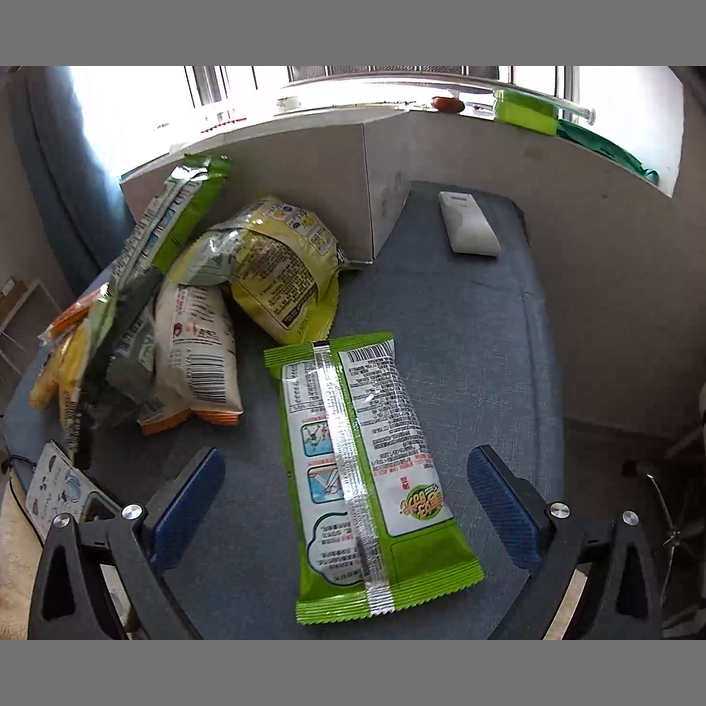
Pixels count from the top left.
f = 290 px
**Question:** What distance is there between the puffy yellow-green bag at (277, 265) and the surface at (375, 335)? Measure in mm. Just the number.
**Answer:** 72

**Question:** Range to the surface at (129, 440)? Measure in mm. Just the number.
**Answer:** 144

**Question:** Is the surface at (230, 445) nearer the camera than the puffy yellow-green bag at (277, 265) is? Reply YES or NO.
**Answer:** YES

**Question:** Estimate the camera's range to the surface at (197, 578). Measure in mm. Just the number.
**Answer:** 96

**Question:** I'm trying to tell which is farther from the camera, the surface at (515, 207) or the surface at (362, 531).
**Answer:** surface at (515, 207)

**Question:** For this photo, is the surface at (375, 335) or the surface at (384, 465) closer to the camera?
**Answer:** surface at (384, 465)

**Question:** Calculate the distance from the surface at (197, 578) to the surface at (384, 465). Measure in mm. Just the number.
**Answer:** 110

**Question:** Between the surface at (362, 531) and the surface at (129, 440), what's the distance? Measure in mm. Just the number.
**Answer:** 157

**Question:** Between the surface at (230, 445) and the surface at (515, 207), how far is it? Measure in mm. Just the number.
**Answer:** 445

